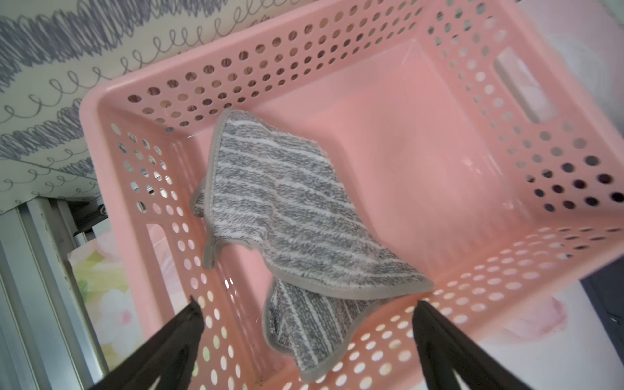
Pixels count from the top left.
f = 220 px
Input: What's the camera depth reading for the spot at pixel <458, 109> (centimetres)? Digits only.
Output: 25.9
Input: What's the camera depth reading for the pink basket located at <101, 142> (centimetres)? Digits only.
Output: 14.5
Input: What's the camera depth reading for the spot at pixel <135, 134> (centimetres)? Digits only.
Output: 17.9
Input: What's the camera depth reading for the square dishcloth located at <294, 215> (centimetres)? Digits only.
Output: 16.8
